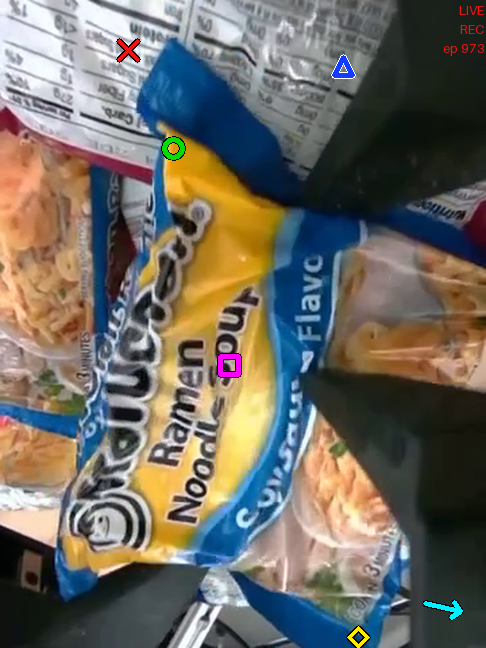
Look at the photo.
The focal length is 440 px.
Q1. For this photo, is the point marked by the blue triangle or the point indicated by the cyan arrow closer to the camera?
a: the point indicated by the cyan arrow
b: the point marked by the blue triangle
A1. a

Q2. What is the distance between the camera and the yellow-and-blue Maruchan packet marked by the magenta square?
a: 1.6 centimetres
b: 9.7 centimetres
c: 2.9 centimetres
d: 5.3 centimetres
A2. b

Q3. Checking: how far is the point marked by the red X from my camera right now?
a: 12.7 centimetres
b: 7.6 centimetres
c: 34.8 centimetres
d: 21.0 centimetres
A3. b

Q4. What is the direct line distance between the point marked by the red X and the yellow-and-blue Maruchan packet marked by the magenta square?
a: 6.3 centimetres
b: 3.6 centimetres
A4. a

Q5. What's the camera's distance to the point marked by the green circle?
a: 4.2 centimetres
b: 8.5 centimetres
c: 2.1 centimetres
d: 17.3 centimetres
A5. b

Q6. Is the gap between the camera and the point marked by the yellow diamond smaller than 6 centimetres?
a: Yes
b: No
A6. b

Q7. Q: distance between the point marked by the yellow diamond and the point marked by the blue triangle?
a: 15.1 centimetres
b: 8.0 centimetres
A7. a

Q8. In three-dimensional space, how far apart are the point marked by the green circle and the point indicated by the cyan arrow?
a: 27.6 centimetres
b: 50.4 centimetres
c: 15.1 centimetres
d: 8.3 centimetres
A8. d

